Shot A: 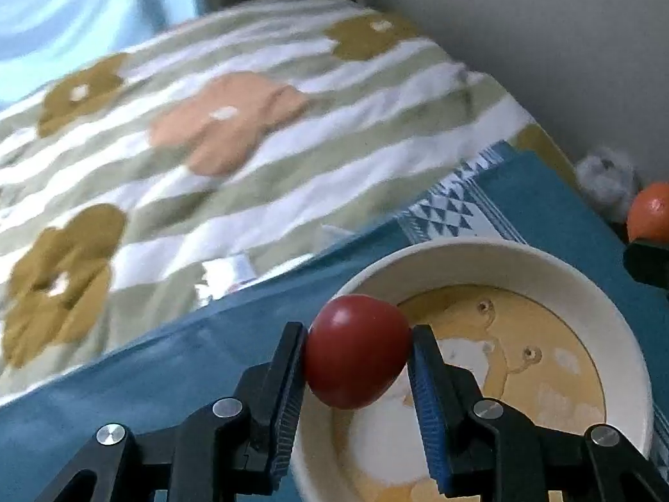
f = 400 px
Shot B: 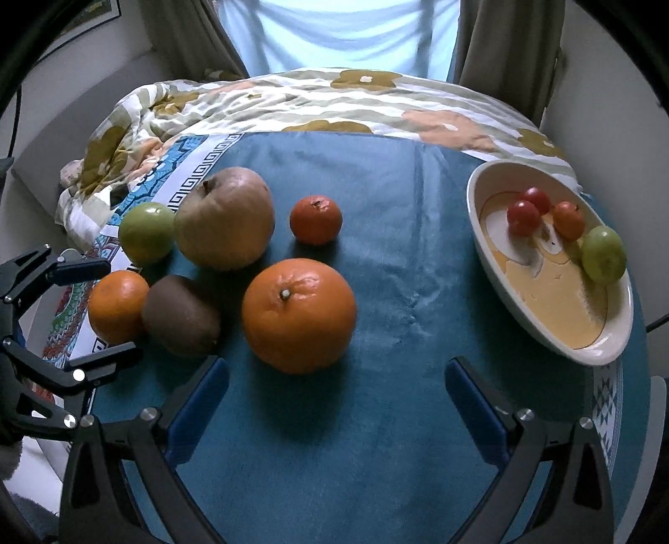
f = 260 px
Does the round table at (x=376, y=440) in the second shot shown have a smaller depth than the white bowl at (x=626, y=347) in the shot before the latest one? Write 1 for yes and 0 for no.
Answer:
1
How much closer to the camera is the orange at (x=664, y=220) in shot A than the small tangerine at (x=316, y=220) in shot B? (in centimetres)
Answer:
5.0 centimetres
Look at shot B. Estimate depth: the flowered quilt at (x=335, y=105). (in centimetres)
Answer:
68.4 centimetres
